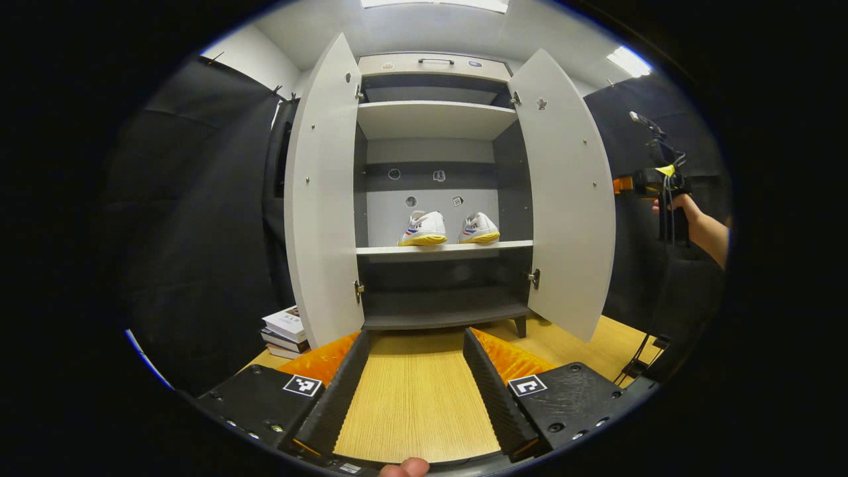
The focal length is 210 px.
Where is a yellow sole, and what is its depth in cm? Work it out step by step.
Location: (428, 239)
Opposite edges: (405, 240), (446, 239)
Span in the image = √((446 - 405)² + (240 - 239)²) = 41 px
Physical span ≈ 9.9 cm
Distance = focal length · physical span / span in the image = 210 · 9.9 / 41 = 50.7 cm
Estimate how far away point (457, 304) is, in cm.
60.6
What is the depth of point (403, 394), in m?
0.351
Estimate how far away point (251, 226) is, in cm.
70.7
